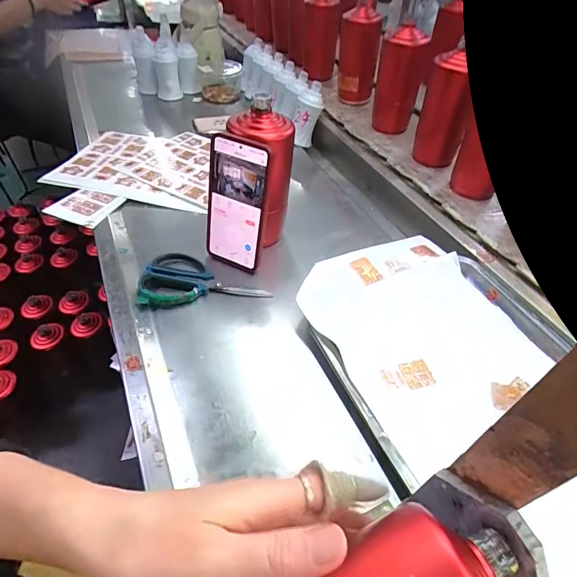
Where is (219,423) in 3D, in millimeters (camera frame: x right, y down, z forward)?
(-67, 133, 379)

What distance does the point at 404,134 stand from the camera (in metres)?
0.831

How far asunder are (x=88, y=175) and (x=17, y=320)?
56.4 centimetres

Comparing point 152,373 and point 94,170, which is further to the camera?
point 94,170

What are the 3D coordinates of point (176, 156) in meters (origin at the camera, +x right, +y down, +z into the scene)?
(-0.215, -0.252, 0.738)

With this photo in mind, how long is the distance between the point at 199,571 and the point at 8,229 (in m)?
1.430

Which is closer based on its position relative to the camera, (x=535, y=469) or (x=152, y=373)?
(x=535, y=469)

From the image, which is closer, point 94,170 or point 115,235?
point 115,235

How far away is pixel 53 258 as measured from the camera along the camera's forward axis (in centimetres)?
112.3

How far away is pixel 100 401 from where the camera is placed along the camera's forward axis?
40.84 inches

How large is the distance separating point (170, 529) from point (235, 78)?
1.038 metres

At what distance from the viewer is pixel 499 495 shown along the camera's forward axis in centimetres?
23.2

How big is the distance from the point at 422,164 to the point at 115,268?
580 mm

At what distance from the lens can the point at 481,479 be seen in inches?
9.56

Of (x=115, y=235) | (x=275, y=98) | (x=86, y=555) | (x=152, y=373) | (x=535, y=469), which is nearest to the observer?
(x=86, y=555)

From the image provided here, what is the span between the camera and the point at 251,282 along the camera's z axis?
0.513 metres

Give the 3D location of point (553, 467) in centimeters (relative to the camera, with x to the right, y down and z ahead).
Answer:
(13.4, 9.0, 19.4)

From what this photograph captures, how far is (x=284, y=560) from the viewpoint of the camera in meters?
0.171

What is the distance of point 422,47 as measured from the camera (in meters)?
0.710

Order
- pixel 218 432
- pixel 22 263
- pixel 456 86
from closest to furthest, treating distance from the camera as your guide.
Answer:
pixel 218 432, pixel 456 86, pixel 22 263

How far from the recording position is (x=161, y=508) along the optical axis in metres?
0.193

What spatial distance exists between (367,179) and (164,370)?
1.709 ft

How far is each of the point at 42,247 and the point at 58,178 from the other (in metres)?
0.662
